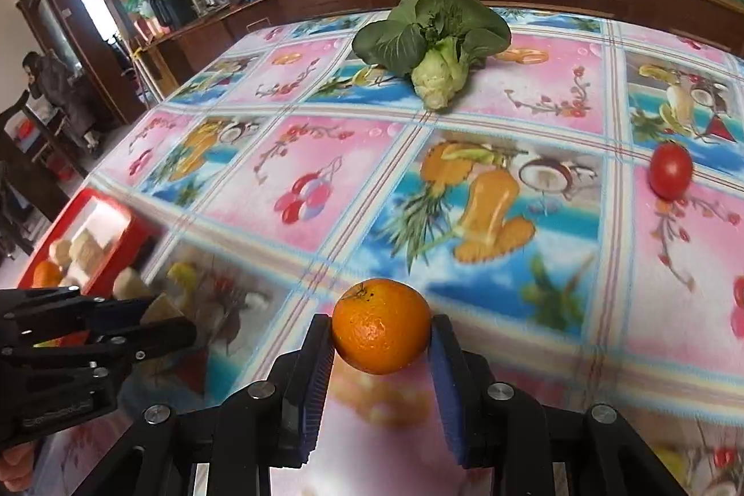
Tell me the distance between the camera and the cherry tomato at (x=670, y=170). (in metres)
0.142m.

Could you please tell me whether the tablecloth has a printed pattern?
Yes, the tablecloth has a printed pattern.

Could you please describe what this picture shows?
A black gripper holds an orange fruit above a table with a colourful fruit-print tablecloth, with a leafy green vegetable, a small red tomato and a red-rimmed tray also on the table.

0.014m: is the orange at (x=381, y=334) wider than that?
Yes.

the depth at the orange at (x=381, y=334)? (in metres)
0.106m.

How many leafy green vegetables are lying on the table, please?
There is one leafy green vegetable on the table.

